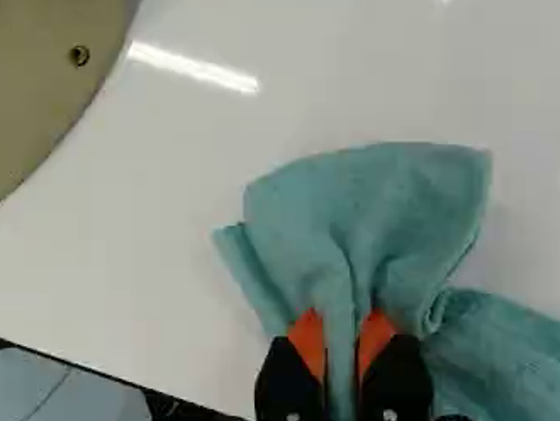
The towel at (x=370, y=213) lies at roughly 6 inches from the camera.
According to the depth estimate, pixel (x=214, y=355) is 8 inches from the camera.
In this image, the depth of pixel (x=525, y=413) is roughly 6 inches.
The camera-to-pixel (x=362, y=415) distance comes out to 4 inches.
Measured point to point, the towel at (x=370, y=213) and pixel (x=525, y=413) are 4 inches apart.
